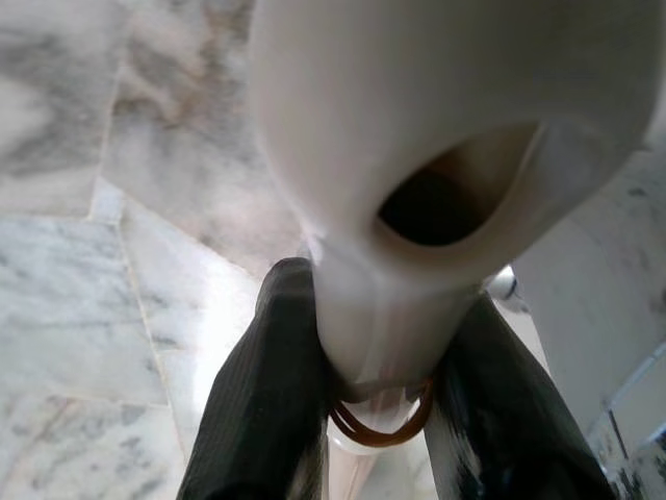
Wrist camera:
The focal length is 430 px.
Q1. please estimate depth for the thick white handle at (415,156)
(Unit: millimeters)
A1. about 55 millimeters

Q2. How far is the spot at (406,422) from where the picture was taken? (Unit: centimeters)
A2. about 7.6 centimeters

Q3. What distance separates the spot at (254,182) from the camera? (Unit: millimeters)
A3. about 628 millimeters

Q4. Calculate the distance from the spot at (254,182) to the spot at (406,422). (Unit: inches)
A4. about 22.9 inches

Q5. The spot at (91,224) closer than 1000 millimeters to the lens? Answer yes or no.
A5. yes

